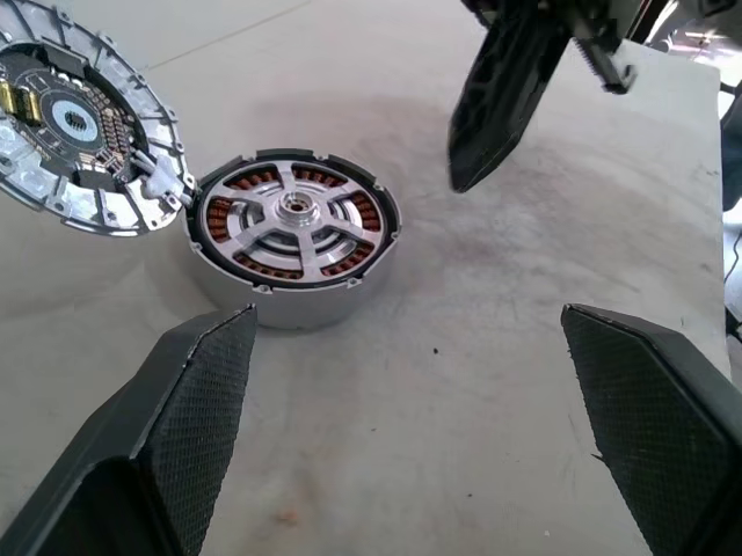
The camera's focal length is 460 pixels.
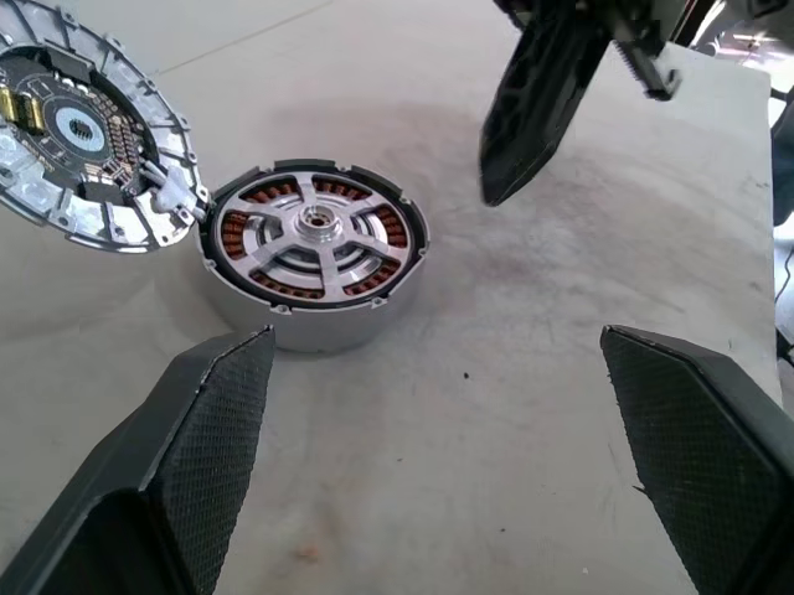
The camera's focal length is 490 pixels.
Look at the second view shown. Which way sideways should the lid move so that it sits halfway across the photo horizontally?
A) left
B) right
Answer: B)
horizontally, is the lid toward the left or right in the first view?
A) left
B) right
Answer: A)
